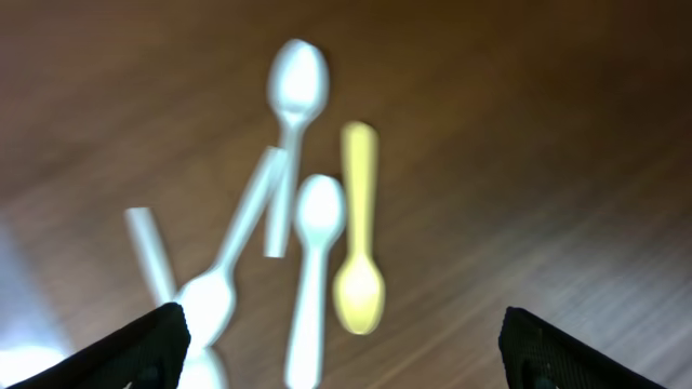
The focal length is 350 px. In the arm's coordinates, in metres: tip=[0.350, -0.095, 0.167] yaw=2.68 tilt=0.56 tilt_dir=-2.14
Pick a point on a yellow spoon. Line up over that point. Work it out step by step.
Yellow spoon: pixel (359, 282)
Where the gripper would land: (328, 268)
Gap right in the image: about 0.024 m
Gap up in the image: about -0.009 m
Image right, in the arm's axes = (cos(yaw), sin(yaw)) = (cos(2.68), sin(2.68)) = (-0.895, 0.445)
Image up, in the arm's axes = (-sin(yaw), cos(yaw)) = (-0.445, -0.895)
Move = gap right * image right + gap up * image up = 0.024 * (-0.895, 0.445) + (-0.009) * (-0.445, -0.895) = (-0.017, 0.019) m
New position = tip + move = (0.350, -0.095) + (-0.017, 0.019) = (0.333, -0.076) m
Distance to move = sqrt((-0.017)^2 + 0.019^2) = 0.025 m
Lined up to begin with (within 0.02 m)? 0.025 >= 0.02, so no
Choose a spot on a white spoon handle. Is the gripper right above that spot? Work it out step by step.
White spoon handle: pixel (301, 374)
Where the gripper would land: (328, 268)
Gap right in the image: about -0.020 m
Gap up in the image: about -0.078 m
Image right, in the arm's axes = (cos(yaw), sin(yaw)) = (cos(2.68), sin(2.68)) = (-0.895, 0.445)
Image up, in the arm's axes = (-sin(yaw), cos(yaw)) = (-0.445, -0.895)
Move = gap right * image right + gap up * image up = -0.020 * (-0.895, 0.445) + (-0.078) * (-0.445, -0.895) = (0.053, 0.061) m
New position = tip + move = (0.350, -0.095) + (0.053, 0.061) = (0.403, -0.034) m
Distance to move = sqrt(0.053^2 + 0.061^2) = 0.081 m
Lined up (within 0.02 m)? 0.081 >= 0.02, so no
